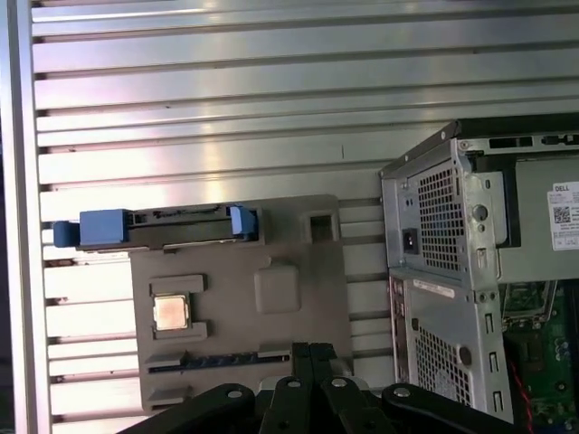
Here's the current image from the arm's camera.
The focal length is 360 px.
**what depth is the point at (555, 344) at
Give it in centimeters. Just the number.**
36.5

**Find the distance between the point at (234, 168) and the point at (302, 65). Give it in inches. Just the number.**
5.3

